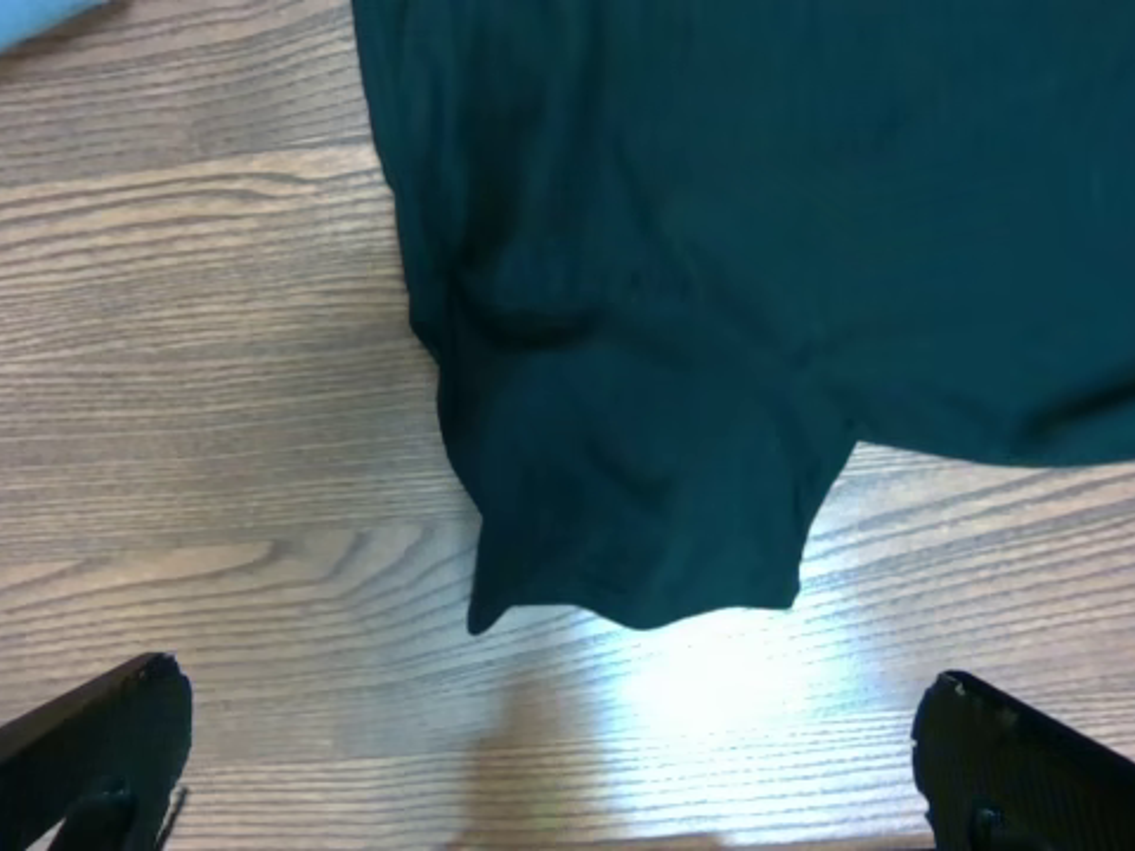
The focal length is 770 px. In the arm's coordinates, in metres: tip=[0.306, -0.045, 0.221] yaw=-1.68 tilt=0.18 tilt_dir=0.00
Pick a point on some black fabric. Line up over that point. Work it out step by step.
Black fabric: pixel (800, 225)
Where the gripper would land: (567, 357)
Gap right in the image ≈ 0.091 m
Gap up in the image ≈ 0.054 m
Image right, in the arm's axes = (cos(yaw), sin(yaw)) = (cos(-1.68), sin(-1.68)) = (-0.109, -0.994)
Image up, in the arm's axes = (-sin(yaw), cos(yaw)) = (0.994, -0.109)
Move = gap right * image right + gap up * image up = 0.091 * (-0.109, -0.994) + 0.054 * (0.994, -0.109) = (0.044, -0.096) m
Target = tip + move = (0.306, -0.045) + (0.044, -0.096) = (0.350, -0.141) m
Distance to move = sqrt(0.044^2 + (-0.096)^2) = 0.106 m
Lined up before moving (within 0.02 m)? 0.106 >= 0.02, so no
